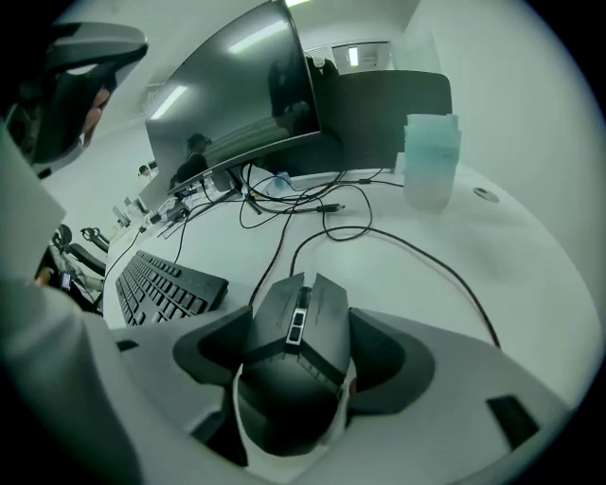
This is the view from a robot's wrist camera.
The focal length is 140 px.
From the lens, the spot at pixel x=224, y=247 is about 24.5 centimeters away.
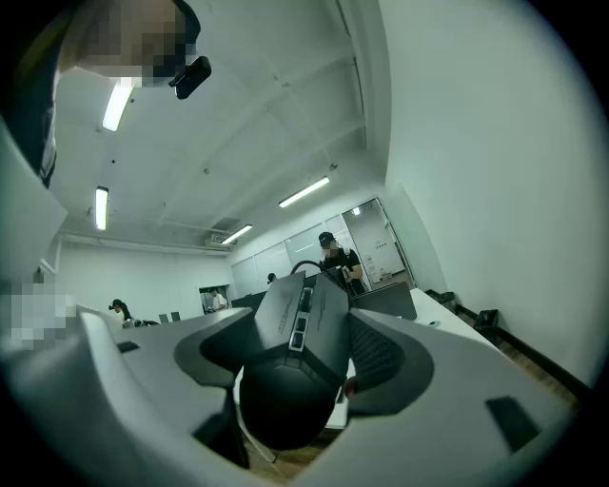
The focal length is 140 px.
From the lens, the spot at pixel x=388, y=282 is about 304.5 centimeters away.
